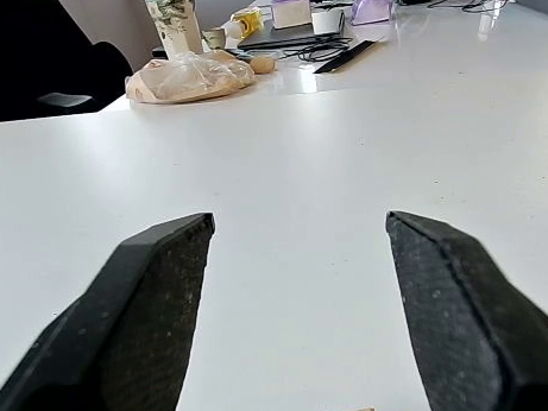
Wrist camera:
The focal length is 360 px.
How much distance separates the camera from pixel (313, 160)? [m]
0.372 meters

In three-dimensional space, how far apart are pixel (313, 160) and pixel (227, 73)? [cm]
30.9 centimeters

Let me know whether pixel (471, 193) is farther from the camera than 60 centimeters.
no

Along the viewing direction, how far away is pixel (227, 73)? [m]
0.598 meters

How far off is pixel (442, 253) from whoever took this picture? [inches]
2.6 inches

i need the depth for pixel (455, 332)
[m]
0.062 meters

